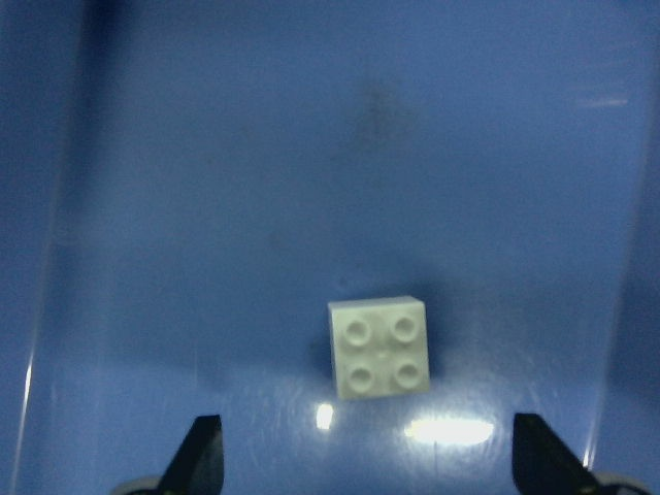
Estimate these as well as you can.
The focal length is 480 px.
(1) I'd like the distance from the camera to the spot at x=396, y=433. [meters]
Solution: About 0.212 m.
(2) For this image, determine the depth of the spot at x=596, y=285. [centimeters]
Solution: I'd say 21.0 cm.
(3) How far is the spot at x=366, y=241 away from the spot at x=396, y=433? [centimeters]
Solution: They're about 8.7 cm apart.
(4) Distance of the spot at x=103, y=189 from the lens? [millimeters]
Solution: I'd estimate 195 mm.
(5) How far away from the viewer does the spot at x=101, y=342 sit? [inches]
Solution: Approximately 7.9 in.
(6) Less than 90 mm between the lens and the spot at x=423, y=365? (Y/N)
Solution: N
